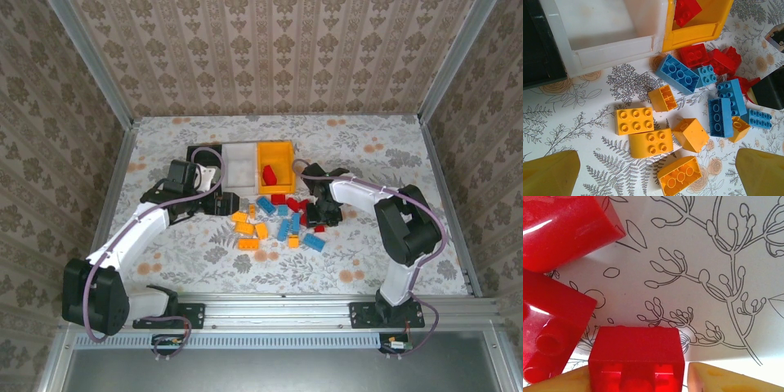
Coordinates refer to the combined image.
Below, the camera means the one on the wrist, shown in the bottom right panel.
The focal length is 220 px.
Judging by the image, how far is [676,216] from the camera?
0.241 ft

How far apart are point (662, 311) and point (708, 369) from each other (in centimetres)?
2.8

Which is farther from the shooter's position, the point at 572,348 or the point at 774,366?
the point at 774,366

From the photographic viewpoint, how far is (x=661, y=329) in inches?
3.58

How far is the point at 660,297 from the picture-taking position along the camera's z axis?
87 millimetres

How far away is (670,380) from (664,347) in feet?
0.038

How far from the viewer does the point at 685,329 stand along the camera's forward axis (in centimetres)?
9.4

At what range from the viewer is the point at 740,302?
8.8cm

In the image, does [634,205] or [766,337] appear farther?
[766,337]

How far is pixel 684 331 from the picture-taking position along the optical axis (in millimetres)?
94

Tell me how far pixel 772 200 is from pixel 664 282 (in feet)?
0.147

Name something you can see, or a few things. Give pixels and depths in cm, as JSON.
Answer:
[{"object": "red lego", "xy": [635, 363], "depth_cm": 7.4}]

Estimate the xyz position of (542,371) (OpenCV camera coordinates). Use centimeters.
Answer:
(-3.9, 2.7, 7.6)

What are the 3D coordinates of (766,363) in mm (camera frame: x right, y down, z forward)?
(52, 31, 103)

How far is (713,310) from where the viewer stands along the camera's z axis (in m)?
0.090

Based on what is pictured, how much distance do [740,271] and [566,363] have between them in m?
0.072

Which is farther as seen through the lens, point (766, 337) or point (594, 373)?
point (766, 337)

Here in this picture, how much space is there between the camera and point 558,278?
3.27 inches
